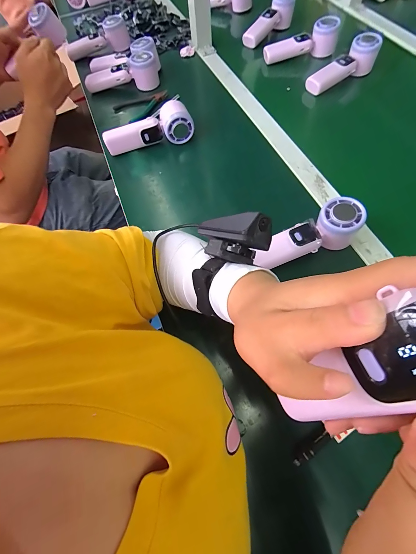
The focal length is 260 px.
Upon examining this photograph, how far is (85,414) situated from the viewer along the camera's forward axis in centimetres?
16.2

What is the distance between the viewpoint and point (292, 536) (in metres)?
0.31

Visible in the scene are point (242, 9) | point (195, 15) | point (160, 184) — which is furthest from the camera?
point (242, 9)

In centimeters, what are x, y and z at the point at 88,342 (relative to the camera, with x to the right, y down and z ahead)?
(-8.6, 4.7, 18.4)

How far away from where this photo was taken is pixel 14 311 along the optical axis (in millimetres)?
162

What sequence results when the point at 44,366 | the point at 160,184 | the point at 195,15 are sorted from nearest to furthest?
the point at 44,366
the point at 160,184
the point at 195,15

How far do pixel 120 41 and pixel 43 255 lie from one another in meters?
0.77

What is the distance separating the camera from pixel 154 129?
478 mm

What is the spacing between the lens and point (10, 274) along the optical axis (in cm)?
16.9

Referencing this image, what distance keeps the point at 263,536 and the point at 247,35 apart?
98.5cm

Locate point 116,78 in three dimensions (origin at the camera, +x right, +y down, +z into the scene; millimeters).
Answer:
(-208, -449, 579)

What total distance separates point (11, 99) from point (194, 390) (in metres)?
1.38

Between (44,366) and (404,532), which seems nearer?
(404,532)

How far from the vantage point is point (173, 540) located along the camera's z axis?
16.1 cm

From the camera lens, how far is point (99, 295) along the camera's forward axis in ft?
0.69

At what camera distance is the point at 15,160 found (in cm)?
48.9

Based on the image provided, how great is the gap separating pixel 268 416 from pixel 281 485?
0.09m

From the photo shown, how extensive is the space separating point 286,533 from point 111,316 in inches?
13.51

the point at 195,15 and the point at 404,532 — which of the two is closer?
the point at 404,532

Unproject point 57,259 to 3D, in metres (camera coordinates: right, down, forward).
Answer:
(-0.113, -0.013, 0.193)

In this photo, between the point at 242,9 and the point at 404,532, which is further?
the point at 242,9

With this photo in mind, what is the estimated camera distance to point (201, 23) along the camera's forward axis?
2.061ft

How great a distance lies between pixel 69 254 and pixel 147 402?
0.13m
